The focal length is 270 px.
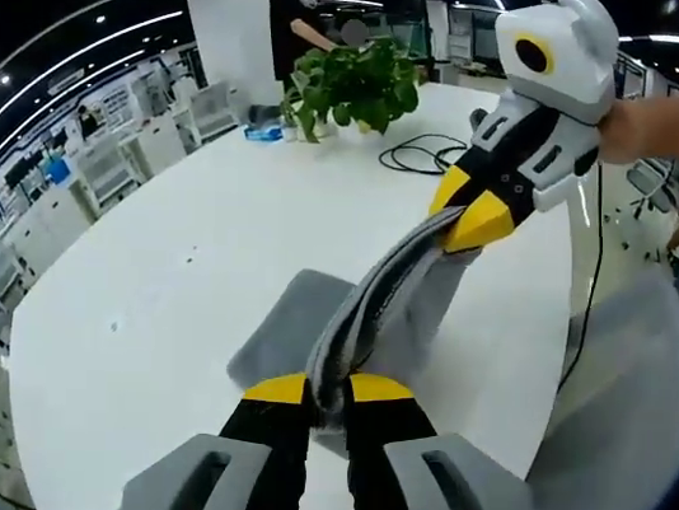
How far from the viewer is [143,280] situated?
426 mm

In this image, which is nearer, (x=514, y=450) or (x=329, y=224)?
(x=514, y=450)

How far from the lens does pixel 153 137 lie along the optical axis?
80.08 inches

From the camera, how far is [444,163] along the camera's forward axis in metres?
0.574

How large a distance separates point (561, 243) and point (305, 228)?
18.87 inches

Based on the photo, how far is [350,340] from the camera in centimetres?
11.8

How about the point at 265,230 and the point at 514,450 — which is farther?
the point at 265,230

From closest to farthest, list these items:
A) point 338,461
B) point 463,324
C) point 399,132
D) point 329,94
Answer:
point 338,461
point 463,324
point 329,94
point 399,132

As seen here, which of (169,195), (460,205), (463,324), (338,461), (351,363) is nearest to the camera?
(351,363)

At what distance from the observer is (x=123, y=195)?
1.907 metres

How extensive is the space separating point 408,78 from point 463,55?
21.844ft

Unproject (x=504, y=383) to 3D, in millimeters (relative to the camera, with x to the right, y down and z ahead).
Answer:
(188, 147, 241)

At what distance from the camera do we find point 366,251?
16.42 inches

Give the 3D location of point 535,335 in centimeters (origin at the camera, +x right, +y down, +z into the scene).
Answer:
(25.6, 10.5, 27.3)

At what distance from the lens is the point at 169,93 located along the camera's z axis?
261.0 centimetres

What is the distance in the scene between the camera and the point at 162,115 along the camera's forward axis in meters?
2.113

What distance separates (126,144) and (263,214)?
8.226 feet

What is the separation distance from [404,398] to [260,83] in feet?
10.111

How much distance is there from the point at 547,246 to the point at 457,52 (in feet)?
22.886

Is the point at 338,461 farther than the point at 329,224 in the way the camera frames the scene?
No

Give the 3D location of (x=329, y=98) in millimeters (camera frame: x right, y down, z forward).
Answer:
(-24, -378, 577)

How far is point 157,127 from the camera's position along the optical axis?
2.024 metres

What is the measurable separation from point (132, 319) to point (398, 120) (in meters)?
0.942
